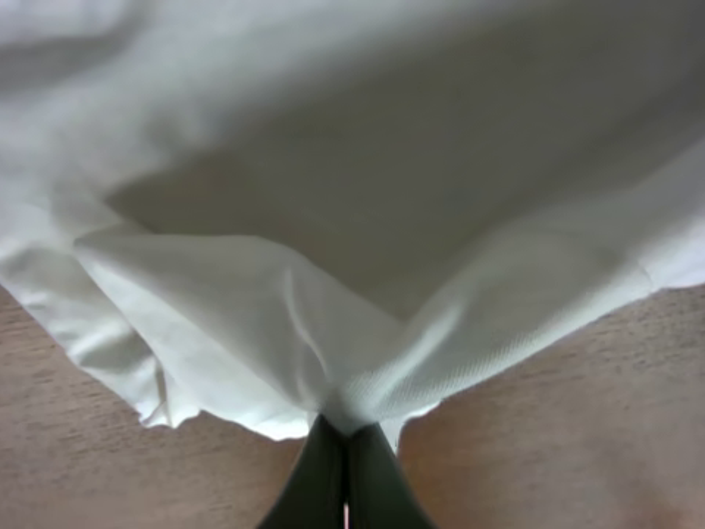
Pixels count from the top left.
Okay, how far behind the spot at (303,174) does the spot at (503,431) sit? about 2.5in
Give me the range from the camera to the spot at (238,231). about 5.5in
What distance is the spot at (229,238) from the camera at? about 5.5in
